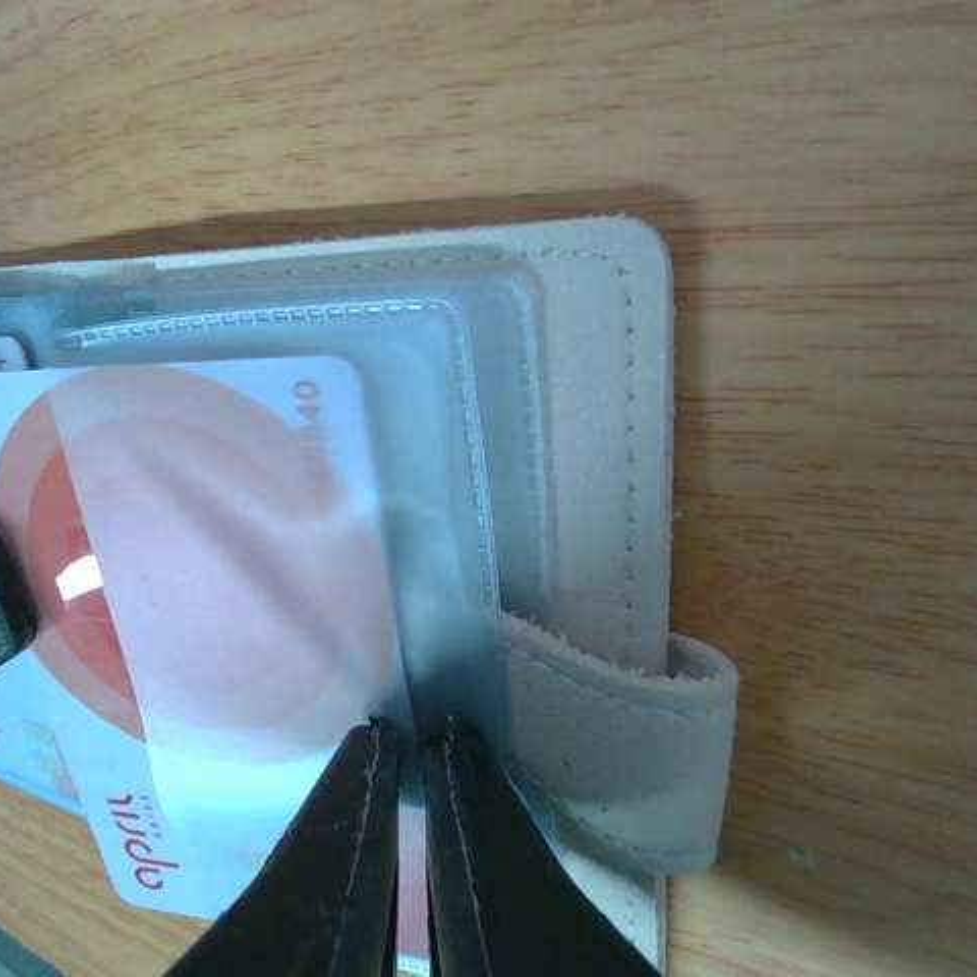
left or right the white credit card near (200, 591): left
Aim at the white credit card near (200, 591) image vertical direction: up
